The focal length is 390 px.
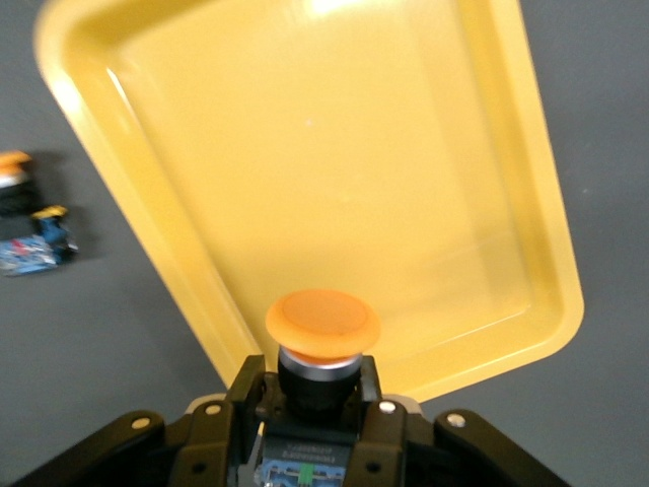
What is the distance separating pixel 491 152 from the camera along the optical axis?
27.1 cm

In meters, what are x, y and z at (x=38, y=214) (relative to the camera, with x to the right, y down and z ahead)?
(-0.192, -0.020, 0.258)

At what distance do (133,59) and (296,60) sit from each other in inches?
4.05

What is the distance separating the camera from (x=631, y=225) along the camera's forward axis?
29.5 cm

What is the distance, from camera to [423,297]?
304mm

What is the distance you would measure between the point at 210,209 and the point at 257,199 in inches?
1.33

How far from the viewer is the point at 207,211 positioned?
0.277m

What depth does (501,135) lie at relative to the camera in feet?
0.864

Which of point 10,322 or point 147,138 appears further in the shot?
point 10,322

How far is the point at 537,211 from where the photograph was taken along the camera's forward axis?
267 millimetres

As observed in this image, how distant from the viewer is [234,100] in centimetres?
25.5

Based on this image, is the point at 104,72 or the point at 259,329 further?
the point at 259,329

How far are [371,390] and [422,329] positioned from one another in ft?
0.633

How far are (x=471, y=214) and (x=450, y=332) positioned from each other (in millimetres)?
98

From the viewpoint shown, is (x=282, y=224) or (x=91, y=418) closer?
(x=282, y=224)

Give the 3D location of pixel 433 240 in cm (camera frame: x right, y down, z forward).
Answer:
(7.8, -0.3, 29.0)

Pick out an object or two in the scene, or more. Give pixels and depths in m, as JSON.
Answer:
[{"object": "orange cap", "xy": [322, 322], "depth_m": 0.136}]

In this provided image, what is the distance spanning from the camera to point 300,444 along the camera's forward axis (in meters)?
0.130
